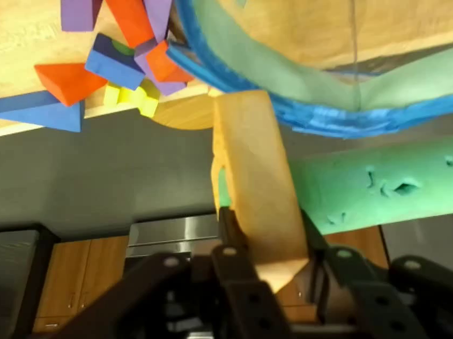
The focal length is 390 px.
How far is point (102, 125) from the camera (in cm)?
200.3
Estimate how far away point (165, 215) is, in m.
2.70
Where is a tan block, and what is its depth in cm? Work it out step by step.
Location: (256, 160)
Edge pixels: (229, 95), (278, 290)
Size in pixels = √((278 - 229)² + (290 - 95)²) = 201 px
True size ≈ 8.7 cm
Distance from the camera = focal length · true size / size in pixels = 390 · 8.7 / 201 = 16.9 cm
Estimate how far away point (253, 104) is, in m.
0.17
